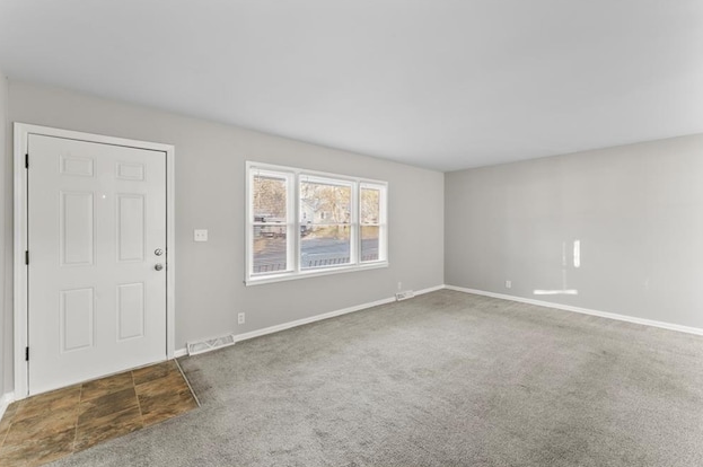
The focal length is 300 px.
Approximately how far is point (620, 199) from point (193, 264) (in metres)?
5.84

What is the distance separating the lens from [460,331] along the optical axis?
397cm

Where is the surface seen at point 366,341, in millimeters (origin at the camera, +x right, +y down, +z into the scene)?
(177, 1295, 3621)

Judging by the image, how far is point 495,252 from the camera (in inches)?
228

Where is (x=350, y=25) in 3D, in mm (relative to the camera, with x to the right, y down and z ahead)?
(-6, -1214, 1758)

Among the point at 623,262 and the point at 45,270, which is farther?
the point at 623,262

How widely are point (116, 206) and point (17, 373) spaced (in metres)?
1.50

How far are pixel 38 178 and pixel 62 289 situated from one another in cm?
94

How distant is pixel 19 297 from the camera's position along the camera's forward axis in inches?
94.5

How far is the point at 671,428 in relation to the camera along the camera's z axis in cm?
208

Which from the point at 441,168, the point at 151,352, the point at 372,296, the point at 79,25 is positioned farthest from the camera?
the point at 441,168

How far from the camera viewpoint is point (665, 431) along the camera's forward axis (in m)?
2.04

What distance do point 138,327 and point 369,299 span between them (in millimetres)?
3212

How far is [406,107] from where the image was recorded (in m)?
3.01

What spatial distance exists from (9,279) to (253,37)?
2647mm

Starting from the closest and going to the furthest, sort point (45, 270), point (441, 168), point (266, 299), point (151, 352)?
point (45, 270) < point (151, 352) < point (266, 299) < point (441, 168)

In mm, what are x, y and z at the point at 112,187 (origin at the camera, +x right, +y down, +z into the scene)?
(-2220, -422, 2796)

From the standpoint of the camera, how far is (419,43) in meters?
1.94

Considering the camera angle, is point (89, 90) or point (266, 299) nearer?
point (89, 90)

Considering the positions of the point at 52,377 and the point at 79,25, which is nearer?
the point at 79,25

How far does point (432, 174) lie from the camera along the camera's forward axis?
20.7ft

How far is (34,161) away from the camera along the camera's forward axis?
96.7 inches

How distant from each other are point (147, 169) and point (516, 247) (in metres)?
5.70
